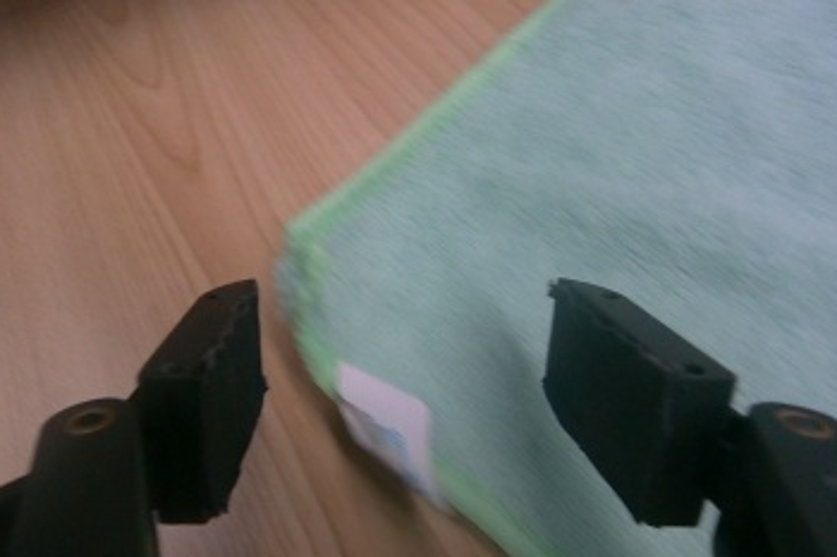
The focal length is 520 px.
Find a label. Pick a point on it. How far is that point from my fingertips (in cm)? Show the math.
Where the fingertips would meet: pixel (401, 316), depth ≈ 11.2 cm
Label: pixel (388, 417), depth ≈ 11.8 cm
Ahead = object depth - fingertip depth = 11.8 - 11.2 = 0.6 cm
Right of the fingertips ≈ -0.2 cm
Down from the fingertips ≈ 2.3 cm
Distance = sqrt(ahead^2 + right^2 + down^2) = sqrt(0.6^2 + (-0.2)^2 + 2.3^2) = 2.4 cm
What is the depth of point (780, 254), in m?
0.13
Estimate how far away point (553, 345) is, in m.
0.10
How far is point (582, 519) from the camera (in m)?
0.11
